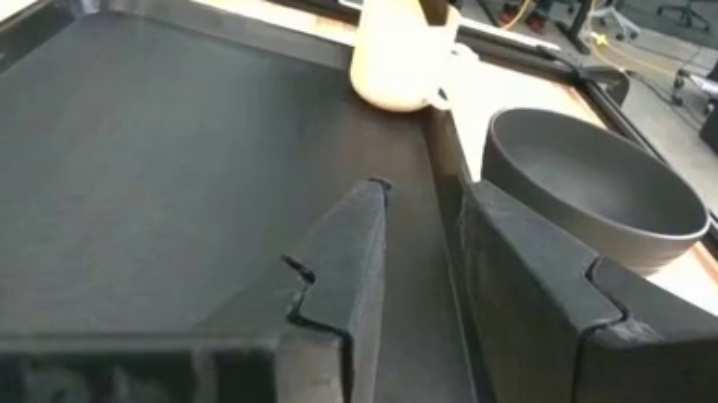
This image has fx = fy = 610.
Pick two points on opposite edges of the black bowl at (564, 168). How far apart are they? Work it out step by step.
Actual span ≈ 14.7 cm
Edges: (494, 119), (690, 246)
Apparent span = sqrt((690 - 494)^2 + (246 - 119)^2) = 234 px
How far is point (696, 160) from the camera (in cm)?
316.8
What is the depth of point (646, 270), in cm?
36.2
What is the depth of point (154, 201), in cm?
34.6
